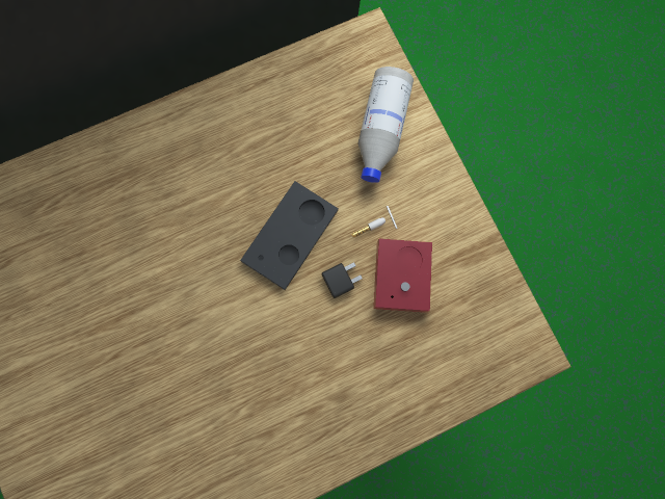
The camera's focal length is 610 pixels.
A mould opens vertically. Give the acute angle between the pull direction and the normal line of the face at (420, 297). 0 degrees.
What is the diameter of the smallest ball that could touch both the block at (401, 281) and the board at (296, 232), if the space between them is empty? 0.08 meters.
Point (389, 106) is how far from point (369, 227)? 0.19 meters.
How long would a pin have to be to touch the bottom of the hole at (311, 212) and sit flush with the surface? 0.01 meters.
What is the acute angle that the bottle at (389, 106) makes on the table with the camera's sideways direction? 77 degrees.
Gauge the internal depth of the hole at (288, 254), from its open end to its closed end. 0.01 meters.
